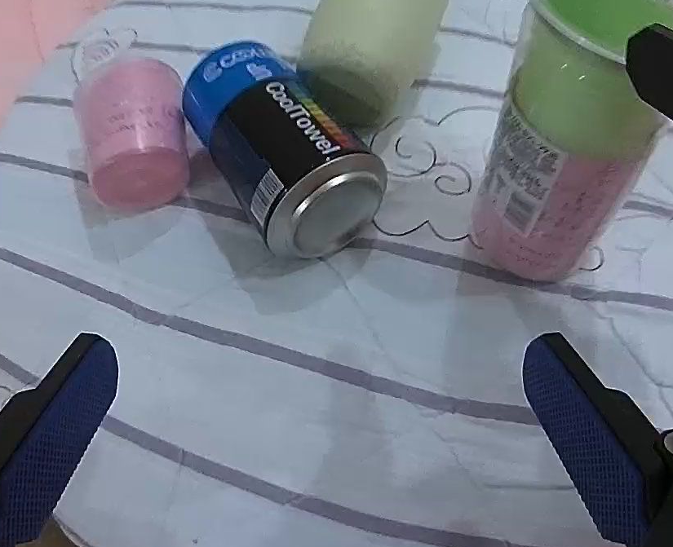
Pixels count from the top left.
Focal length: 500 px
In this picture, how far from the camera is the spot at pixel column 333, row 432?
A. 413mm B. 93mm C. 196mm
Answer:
C
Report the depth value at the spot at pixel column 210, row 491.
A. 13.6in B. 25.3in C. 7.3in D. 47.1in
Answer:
C
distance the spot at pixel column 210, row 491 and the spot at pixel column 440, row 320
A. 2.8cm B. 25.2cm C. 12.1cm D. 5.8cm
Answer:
C
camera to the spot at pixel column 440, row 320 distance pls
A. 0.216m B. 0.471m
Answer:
A
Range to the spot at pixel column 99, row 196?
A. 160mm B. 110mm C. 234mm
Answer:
C
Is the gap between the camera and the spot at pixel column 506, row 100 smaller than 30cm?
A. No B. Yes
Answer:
B
